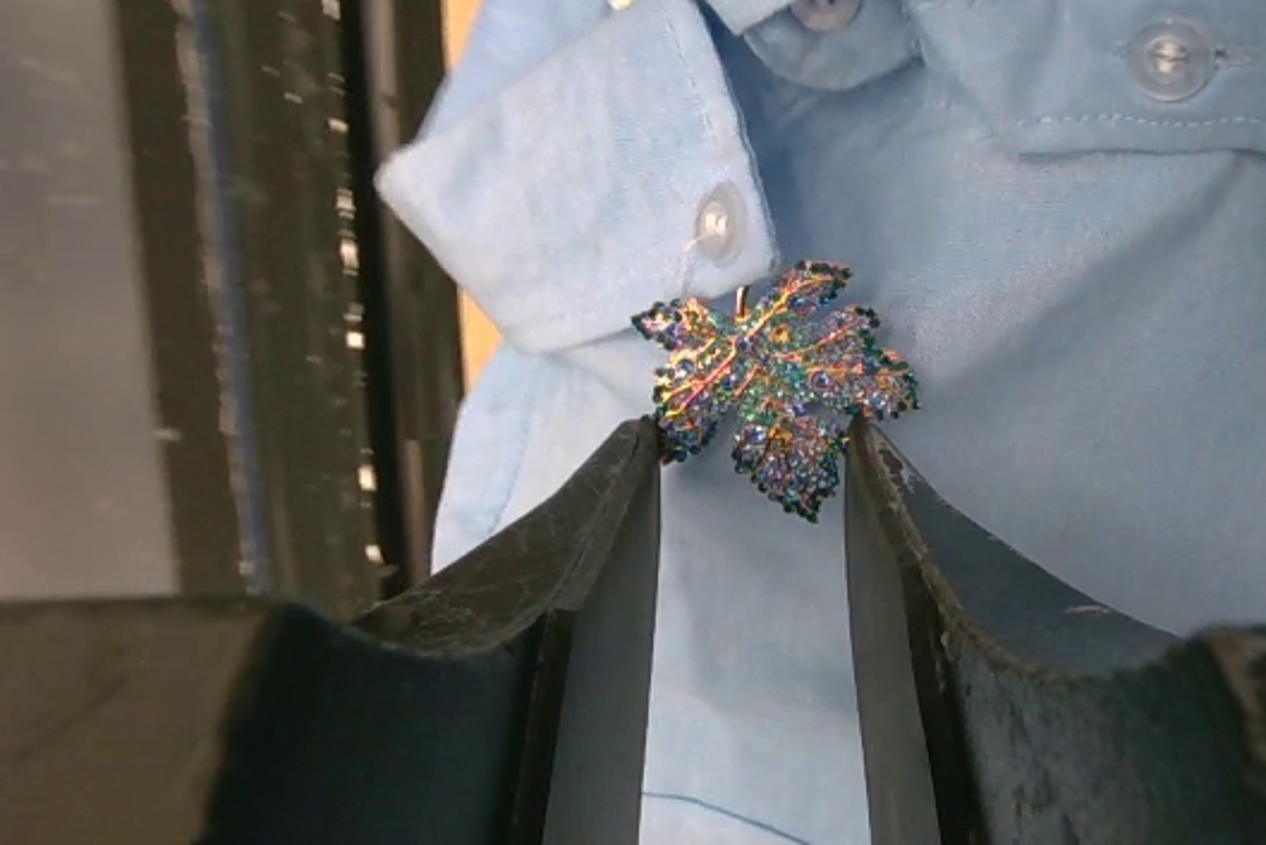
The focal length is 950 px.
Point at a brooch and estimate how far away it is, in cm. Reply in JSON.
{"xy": [788, 365], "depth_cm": 14.3}
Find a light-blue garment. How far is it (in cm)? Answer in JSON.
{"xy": [1200, 326], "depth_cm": 14.2}
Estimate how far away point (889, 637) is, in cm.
9.7
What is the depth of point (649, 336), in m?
0.145
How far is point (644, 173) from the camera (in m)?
0.154
